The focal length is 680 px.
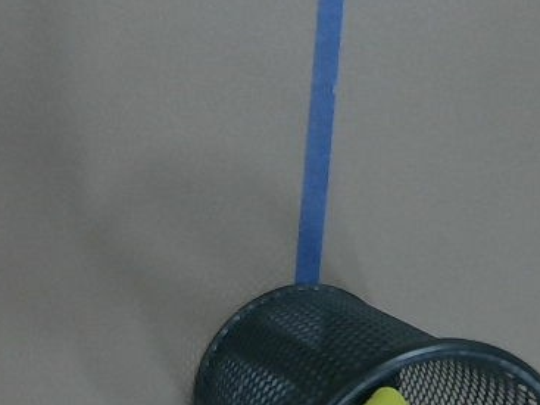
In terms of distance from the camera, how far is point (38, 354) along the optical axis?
228 mm

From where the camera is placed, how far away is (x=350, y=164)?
0.846ft

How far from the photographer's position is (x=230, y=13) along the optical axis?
0.787 ft

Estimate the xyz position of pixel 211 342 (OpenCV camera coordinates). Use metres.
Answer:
(-0.021, 0.050, 0.245)

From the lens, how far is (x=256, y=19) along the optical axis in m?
0.243

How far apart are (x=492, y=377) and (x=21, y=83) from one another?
0.560ft

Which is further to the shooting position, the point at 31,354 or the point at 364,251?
the point at 364,251

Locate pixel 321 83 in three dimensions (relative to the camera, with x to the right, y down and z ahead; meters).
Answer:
(0.019, -0.044, 0.252)

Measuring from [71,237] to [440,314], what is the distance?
0.482ft

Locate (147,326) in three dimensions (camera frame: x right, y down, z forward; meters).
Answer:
(-0.043, 0.043, 0.239)

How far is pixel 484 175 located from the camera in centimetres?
27.6

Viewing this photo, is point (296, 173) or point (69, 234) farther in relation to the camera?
point (296, 173)

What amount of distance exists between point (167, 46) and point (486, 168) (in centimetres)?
13.6

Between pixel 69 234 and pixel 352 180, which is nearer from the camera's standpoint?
pixel 69 234

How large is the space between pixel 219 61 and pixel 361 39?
55 millimetres

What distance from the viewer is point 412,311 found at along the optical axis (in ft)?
0.887

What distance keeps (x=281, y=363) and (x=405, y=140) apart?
10.8 cm

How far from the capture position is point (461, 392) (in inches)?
8.81

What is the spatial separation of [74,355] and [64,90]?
0.089m

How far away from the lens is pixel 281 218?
25.1 centimetres

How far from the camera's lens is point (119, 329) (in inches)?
9.29
